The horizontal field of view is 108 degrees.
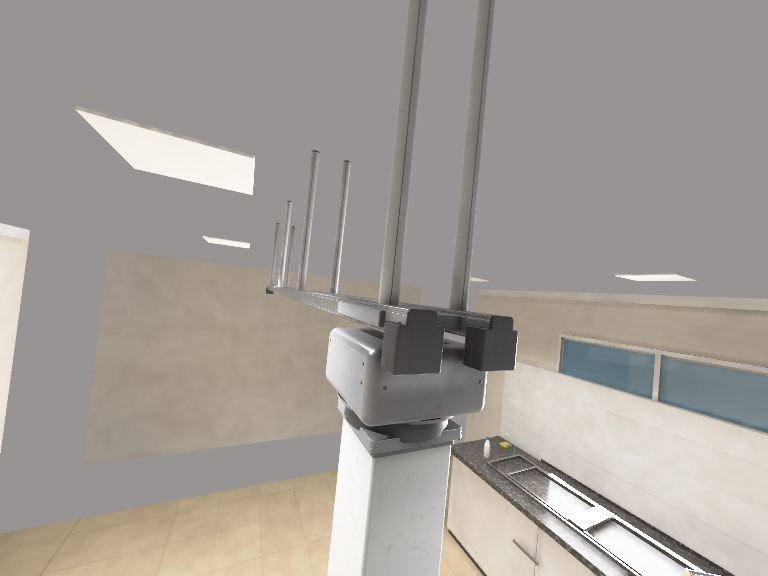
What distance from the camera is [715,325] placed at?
6.691 feet

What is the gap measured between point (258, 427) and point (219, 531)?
5.426ft

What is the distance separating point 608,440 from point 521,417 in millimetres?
863

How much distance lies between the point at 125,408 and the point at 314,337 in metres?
2.554

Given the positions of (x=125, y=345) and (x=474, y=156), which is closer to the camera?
(x=474, y=156)

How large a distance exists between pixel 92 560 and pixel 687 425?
4.851 metres

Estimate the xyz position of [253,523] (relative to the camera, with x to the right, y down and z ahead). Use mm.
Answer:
(-1346, 2429, 2897)

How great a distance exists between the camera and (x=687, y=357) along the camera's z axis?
83.55 inches

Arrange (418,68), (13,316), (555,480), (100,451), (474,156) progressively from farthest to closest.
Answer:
(100,451) > (555,480) > (13,316) > (474,156) > (418,68)

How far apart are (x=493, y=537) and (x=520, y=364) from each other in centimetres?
166.1

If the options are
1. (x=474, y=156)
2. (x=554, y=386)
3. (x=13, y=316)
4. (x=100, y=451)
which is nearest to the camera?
(x=474, y=156)

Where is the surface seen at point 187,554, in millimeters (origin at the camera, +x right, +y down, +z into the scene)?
(-1753, 2378, 2507)

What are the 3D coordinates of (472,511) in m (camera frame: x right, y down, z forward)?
(0.865, 2.183, 2.744)

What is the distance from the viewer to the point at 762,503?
1.717 meters

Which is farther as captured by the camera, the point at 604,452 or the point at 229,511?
the point at 229,511

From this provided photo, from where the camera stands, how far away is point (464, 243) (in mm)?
486

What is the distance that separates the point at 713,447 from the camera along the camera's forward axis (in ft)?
6.274

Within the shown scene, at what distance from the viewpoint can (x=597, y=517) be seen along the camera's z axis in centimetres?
214.9

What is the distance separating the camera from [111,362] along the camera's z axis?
11.799 feet

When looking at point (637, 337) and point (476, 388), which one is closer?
point (476, 388)

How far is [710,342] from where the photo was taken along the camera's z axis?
6.735 ft

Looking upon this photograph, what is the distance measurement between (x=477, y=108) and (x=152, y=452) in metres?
5.313

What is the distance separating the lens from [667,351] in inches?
87.59
